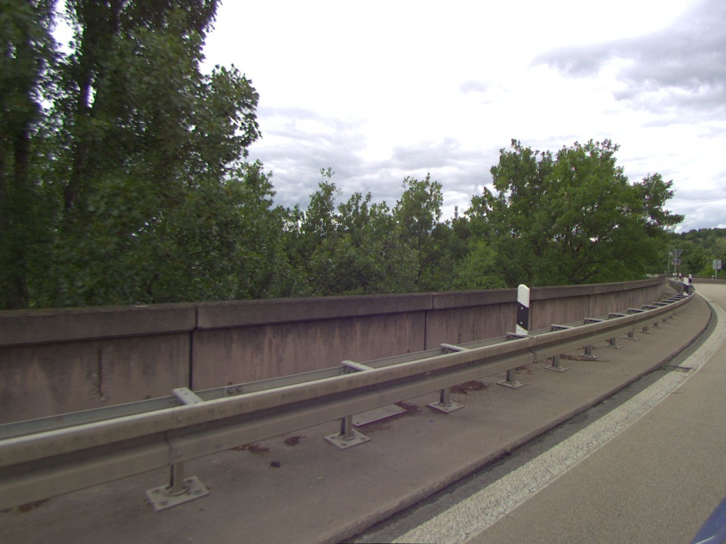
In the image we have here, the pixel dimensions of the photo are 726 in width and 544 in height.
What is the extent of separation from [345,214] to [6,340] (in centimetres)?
1633

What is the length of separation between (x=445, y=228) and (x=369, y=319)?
16.7 meters

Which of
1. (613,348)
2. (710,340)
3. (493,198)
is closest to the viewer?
(613,348)

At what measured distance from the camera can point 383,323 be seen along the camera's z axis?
5.27 meters

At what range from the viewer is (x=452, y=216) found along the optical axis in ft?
86.2

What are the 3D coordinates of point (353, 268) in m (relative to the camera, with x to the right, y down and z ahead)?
(-0.16, -0.06, 8.28)

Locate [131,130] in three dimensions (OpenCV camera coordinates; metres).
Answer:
(-2.18, -1.29, 4.35)

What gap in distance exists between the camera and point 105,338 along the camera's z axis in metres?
3.41

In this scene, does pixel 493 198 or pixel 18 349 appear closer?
pixel 18 349

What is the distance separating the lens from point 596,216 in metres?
21.2

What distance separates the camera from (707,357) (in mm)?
7602

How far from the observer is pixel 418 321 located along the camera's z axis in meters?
5.70

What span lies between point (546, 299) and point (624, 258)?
18709 millimetres

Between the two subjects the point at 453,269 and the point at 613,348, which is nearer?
the point at 613,348

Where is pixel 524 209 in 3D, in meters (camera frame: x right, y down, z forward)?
(8.46, -3.15, 23.10)

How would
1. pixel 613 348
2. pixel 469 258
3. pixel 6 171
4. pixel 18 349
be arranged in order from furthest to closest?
pixel 469 258, pixel 613 348, pixel 6 171, pixel 18 349

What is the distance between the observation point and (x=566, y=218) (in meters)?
18.8

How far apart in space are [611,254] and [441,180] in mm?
8772

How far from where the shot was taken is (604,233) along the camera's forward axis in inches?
932

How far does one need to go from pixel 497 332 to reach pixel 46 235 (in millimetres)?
5965

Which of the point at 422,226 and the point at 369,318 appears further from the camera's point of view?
the point at 422,226

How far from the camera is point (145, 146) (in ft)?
14.7

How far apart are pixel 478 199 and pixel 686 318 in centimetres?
1413
